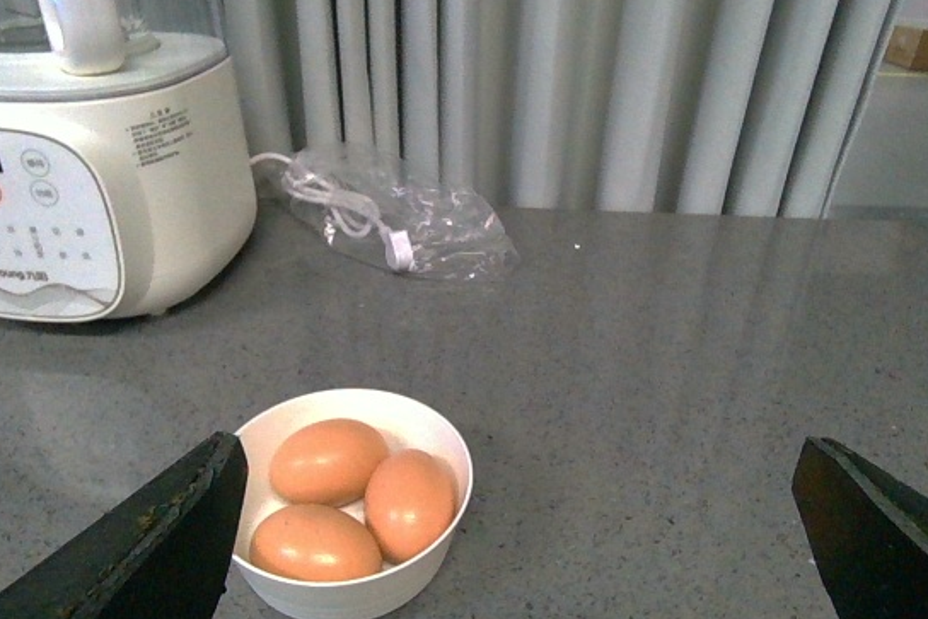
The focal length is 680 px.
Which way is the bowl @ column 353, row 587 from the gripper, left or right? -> left
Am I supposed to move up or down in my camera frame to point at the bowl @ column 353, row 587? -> down
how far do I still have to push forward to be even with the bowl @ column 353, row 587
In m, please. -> 0.094
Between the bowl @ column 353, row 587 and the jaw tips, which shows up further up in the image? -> the jaw tips
